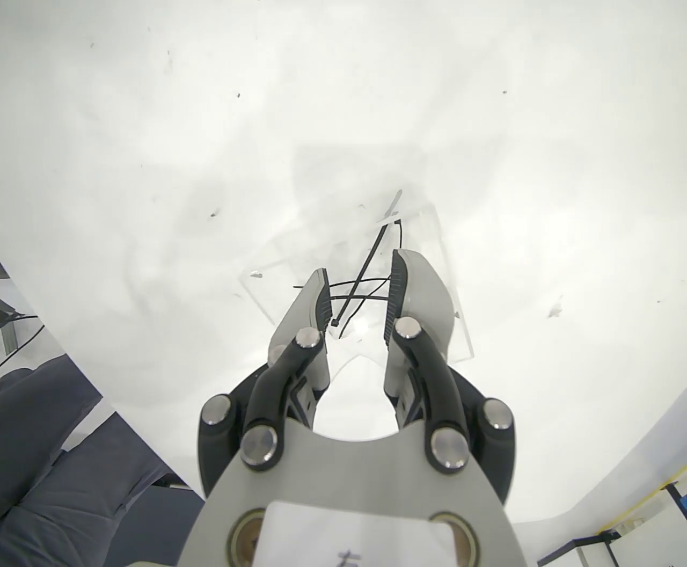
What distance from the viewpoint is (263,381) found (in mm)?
73

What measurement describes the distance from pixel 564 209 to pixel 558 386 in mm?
160

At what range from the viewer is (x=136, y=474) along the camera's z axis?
528mm

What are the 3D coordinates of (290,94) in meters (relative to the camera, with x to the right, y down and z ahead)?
(-0.027, -0.079, 0.112)

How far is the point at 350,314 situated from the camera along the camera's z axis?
173mm

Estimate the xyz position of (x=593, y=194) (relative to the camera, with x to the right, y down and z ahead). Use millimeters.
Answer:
(127, -39, 129)

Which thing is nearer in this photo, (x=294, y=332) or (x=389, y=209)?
(x=294, y=332)

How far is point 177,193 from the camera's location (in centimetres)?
13.5

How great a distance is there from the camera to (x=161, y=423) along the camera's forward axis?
0.850 feet

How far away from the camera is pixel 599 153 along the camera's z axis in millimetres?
119

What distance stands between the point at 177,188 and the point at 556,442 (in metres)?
0.40

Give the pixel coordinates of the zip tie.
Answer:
[370, 256]

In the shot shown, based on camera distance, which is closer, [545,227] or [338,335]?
[545,227]

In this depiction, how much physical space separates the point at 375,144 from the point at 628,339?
0.23m

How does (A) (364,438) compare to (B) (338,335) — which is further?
(A) (364,438)

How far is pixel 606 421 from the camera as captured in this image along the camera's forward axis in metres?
0.23

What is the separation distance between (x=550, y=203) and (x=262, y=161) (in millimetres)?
151

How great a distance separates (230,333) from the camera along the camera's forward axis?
0.610 ft
